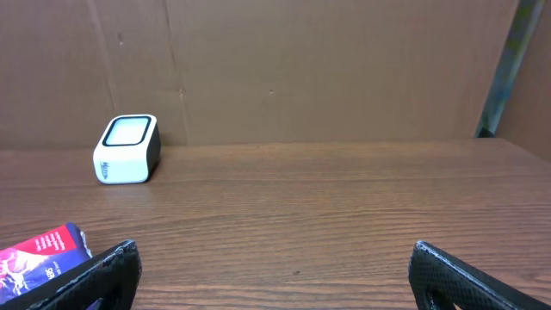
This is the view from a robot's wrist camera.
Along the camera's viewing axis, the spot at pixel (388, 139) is 66 cm out.
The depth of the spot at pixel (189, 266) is 32 cm.
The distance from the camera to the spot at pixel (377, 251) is 34 cm.
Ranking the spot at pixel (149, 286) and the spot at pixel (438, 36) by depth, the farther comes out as the spot at pixel (438, 36).
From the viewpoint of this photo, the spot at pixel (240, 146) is 63 cm away.
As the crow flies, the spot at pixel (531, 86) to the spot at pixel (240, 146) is 63 cm.
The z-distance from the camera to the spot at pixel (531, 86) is 57 cm.
